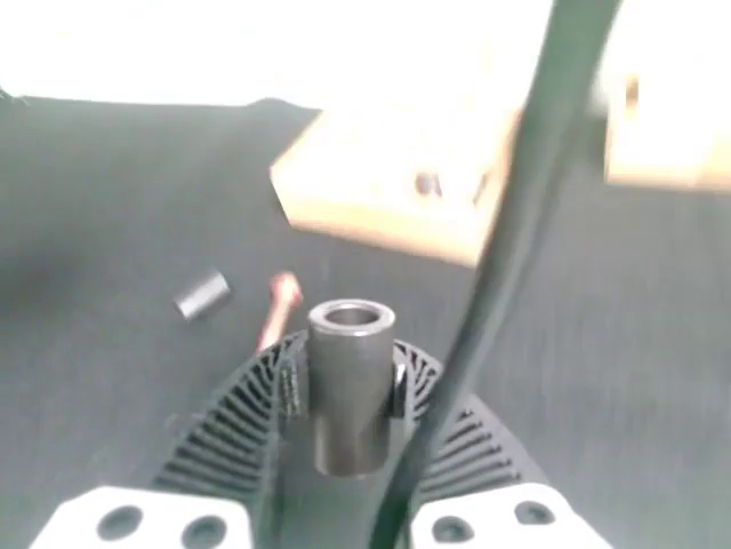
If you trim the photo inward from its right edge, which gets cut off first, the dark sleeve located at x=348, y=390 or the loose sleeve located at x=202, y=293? The dark sleeve
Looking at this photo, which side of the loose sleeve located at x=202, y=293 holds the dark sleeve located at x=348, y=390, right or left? Right
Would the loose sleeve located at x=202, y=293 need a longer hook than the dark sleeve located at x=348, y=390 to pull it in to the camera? Yes
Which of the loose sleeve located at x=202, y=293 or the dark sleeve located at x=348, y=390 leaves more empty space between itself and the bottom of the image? The loose sleeve
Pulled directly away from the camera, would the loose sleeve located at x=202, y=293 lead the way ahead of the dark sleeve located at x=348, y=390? Yes
